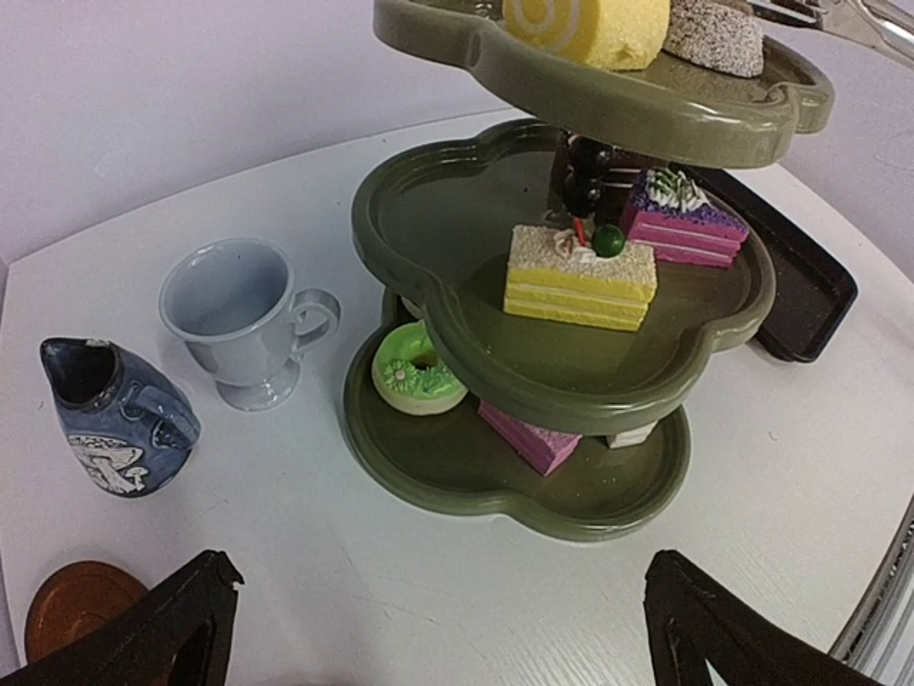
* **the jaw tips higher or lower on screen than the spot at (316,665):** Higher.
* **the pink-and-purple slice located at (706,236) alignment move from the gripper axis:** 14.4 cm right; 3.5 cm up.
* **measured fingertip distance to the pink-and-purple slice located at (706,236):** 23.0 cm.
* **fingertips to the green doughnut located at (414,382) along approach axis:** 20.4 cm.
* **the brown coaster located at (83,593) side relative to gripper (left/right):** Left.
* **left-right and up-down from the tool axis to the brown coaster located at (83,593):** 22.7 cm left; 15.4 cm down.
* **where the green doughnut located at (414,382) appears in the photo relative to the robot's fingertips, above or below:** Above.
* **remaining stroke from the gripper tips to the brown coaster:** 6.5 cm.
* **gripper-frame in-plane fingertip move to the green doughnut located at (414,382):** 1.8 cm left; 7.1 cm down.
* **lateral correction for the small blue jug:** Left.
